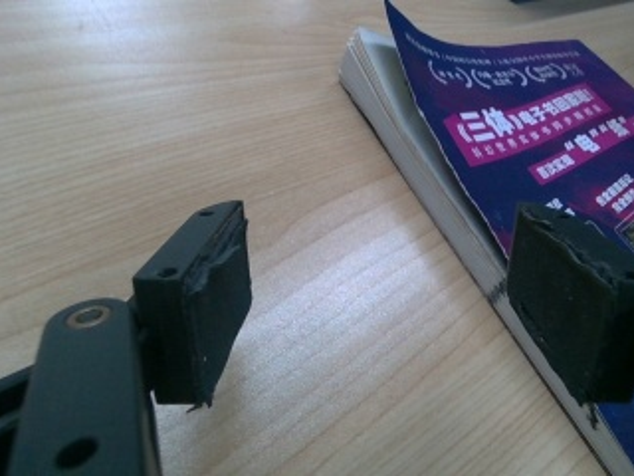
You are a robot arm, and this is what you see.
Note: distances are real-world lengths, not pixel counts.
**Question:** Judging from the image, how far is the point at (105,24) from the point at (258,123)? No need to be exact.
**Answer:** 9 centimeters

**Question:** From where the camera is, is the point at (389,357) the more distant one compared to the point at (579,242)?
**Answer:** Yes

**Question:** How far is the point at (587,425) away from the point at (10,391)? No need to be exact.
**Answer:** 15 centimeters

